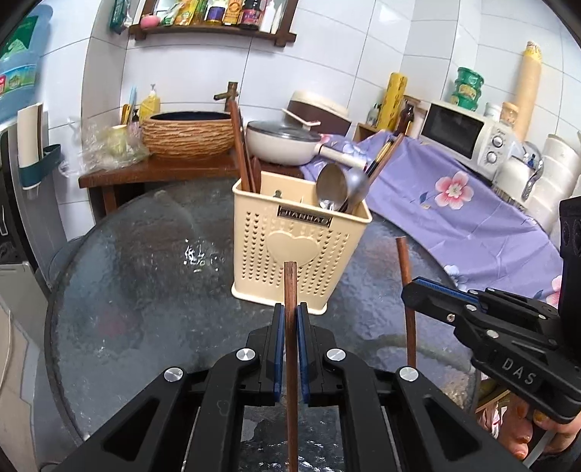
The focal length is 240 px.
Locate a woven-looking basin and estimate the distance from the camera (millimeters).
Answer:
[187, 135], 632 millimeters

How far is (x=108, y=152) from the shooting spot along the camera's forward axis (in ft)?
1.900

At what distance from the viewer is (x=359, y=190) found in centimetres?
26.4

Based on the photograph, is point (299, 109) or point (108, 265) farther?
point (299, 109)

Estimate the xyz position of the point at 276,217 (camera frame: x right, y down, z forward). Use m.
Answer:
(-0.014, -0.019, 0.234)

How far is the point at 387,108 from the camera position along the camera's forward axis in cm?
105.8

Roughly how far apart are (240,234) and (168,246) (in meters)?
0.194

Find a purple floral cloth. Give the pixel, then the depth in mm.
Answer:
(446,206), 728 mm

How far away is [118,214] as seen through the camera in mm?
411

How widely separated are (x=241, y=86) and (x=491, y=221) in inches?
46.46

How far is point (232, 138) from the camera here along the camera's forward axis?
30.02 inches

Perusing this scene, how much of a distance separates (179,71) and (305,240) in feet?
3.541

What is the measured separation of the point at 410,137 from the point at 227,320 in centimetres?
113.2

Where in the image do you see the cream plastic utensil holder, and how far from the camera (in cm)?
[298,244], 24.8 cm

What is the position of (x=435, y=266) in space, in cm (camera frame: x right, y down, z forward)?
(34.6, 6.8, 48.3)

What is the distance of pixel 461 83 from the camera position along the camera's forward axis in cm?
70.4

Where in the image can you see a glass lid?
[273,129]

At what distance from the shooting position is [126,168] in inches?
24.07

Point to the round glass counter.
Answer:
(140,267)

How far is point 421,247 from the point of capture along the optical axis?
54.1cm

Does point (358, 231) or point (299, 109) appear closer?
point (358, 231)

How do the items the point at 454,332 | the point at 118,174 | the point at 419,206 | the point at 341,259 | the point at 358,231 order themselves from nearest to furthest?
1. the point at 454,332
2. the point at 358,231
3. the point at 341,259
4. the point at 118,174
5. the point at 419,206
